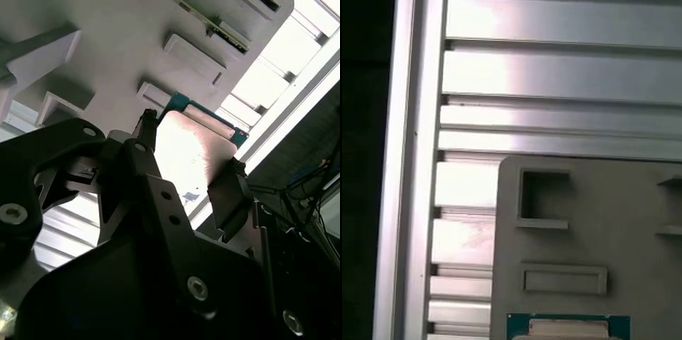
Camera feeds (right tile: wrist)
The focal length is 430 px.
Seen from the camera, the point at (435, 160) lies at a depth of 31 centimeters.
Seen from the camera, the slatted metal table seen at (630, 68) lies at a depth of 30 centimeters.
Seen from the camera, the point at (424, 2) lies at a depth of 32 centimeters.
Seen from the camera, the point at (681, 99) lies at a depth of 30 centimeters.
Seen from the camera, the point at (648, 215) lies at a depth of 28 centimeters.
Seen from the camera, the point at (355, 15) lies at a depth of 122 centimeters.
